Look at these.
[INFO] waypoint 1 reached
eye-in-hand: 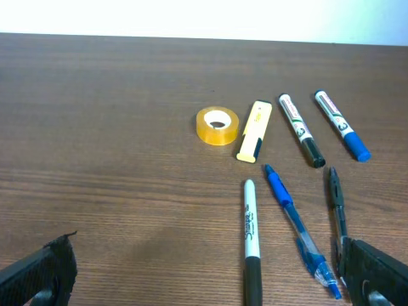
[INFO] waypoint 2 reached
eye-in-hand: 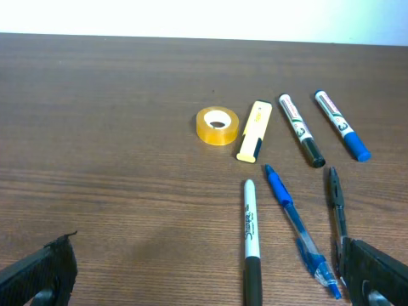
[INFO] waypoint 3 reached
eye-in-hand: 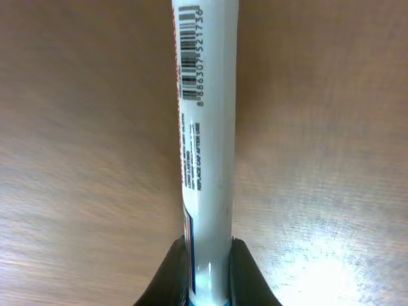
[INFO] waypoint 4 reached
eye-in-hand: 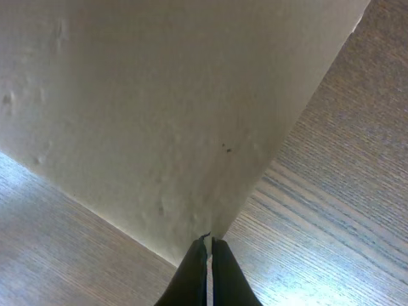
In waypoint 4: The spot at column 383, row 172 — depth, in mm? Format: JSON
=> {"value_mm": 200}
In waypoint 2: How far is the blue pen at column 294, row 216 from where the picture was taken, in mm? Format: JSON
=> {"value_mm": 259}
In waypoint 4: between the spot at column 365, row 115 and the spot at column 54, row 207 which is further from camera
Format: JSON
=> {"value": "spot at column 54, row 207"}
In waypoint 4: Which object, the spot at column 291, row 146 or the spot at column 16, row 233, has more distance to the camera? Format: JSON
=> {"value": "spot at column 16, row 233"}
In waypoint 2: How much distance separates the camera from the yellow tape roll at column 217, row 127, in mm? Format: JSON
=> {"value_mm": 359}
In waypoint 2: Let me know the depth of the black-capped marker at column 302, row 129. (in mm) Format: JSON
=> {"value_mm": 339}
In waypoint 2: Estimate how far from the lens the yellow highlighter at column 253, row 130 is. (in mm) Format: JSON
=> {"value_mm": 339}
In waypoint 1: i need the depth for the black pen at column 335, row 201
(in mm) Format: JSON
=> {"value_mm": 271}
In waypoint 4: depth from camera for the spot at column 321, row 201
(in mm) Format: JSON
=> {"value_mm": 213}
